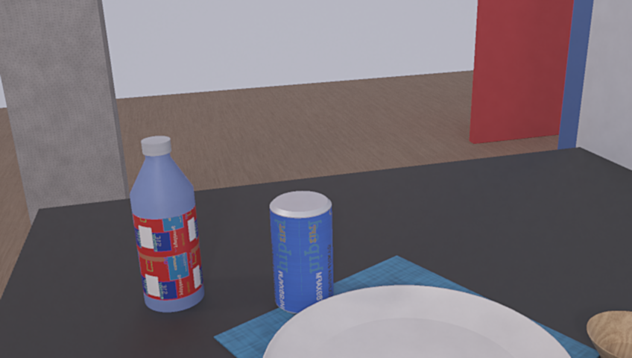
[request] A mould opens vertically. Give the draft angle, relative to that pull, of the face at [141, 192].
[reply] about 29°
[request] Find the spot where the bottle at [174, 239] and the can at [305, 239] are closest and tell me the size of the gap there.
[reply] about 9 centimetres
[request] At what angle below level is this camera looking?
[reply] about 20°
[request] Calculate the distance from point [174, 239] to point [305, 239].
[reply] about 14 centimetres
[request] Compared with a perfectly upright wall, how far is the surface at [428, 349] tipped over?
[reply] about 90°
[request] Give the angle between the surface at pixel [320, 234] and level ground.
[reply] about 90°
